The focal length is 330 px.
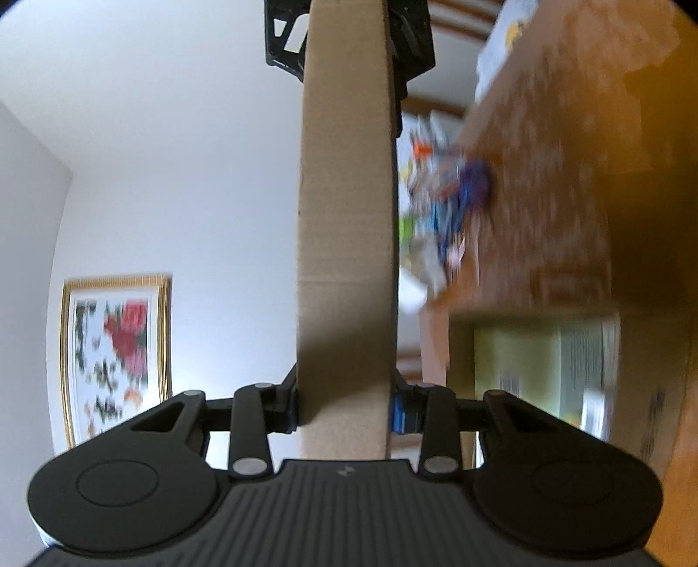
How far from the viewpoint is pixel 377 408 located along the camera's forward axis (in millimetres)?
109

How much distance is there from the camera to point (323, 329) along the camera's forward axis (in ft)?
0.351

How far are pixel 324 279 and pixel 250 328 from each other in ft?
3.485

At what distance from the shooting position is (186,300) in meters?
1.101

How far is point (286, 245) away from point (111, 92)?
3.127 feet

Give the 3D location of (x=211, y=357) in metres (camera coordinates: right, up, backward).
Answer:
(-0.480, -0.228, -1.080)

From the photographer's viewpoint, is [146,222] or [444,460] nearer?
[444,460]

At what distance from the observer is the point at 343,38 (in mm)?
96

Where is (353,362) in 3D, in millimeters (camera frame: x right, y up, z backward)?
(2, -23, -108)

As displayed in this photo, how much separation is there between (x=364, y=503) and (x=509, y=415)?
0.051m

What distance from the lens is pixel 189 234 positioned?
1.136m

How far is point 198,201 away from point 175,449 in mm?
1289

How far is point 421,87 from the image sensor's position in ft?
2.827

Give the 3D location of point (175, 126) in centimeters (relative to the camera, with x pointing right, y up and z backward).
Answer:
(-70.2, 68.8, -107.6)

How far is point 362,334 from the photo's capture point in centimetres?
10.6

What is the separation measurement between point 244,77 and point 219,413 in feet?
3.548

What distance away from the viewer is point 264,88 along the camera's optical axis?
0.881 meters

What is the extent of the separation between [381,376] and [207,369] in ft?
3.665

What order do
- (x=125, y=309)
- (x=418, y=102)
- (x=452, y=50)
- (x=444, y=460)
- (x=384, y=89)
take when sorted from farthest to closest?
(x=125, y=309), (x=418, y=102), (x=452, y=50), (x=384, y=89), (x=444, y=460)

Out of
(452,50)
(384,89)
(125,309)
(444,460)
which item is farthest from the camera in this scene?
(125,309)

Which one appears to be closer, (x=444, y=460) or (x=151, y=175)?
(x=444, y=460)

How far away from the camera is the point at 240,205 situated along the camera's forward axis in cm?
117.2
